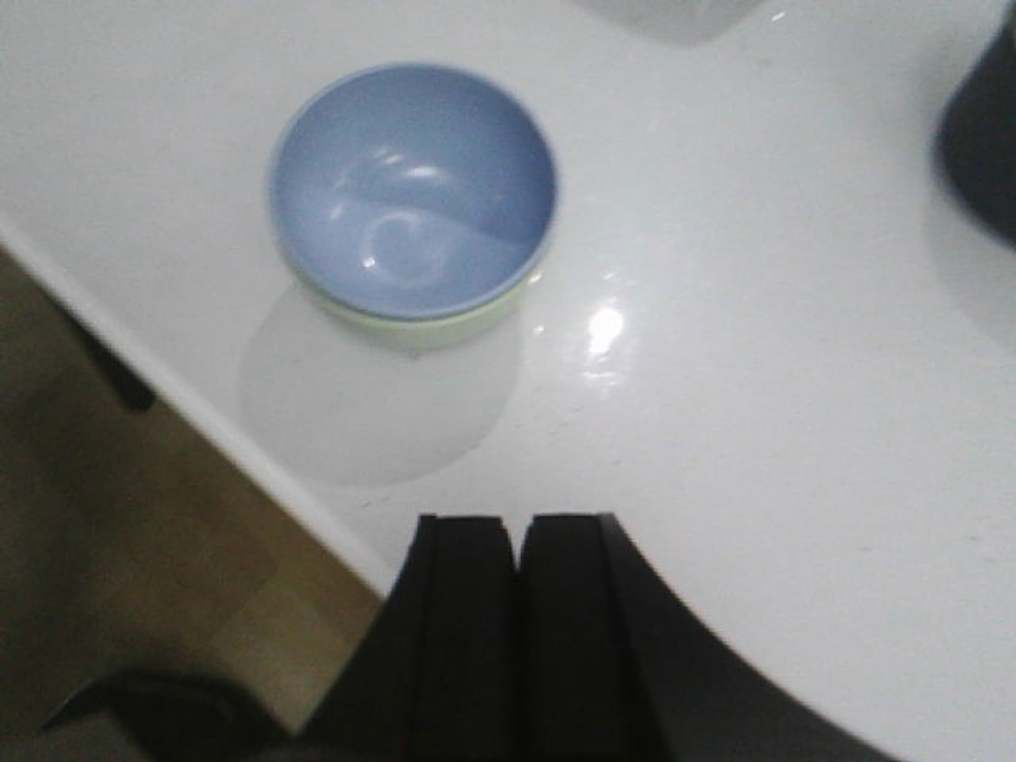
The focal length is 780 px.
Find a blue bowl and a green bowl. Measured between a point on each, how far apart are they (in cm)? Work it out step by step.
Blue bowl: pixel (415, 188), depth ~ 42.4 cm
Green bowl: pixel (418, 330), depth ~ 35.3 cm
Offset in the image plane ~ 8.1 cm
Depth offset = 42.4 - 35.3 = 7.1 cm
Distance = sqrt(offset in the image plane**2 + depth offset**2) = sqrt(8.1**2 + 7.1**2) = 10.8 cm
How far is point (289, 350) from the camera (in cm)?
40.2
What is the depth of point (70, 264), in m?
0.424
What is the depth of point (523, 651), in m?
0.091
